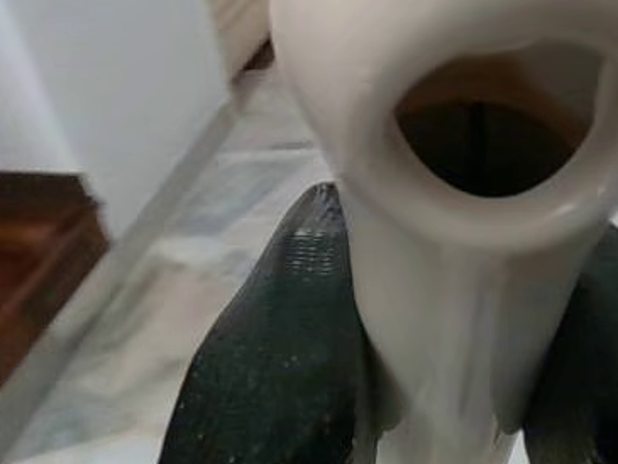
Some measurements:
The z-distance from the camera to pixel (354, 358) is 65 millimeters.
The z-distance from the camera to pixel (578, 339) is 66 millimeters.
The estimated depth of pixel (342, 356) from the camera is 64 millimeters.
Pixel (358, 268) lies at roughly 63 millimeters from the camera.
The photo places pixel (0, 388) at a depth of 999 millimeters.
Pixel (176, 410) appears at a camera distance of 65 millimeters.
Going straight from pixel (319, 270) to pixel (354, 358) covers 9 millimeters.
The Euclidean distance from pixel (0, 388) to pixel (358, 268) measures 1043 millimeters.
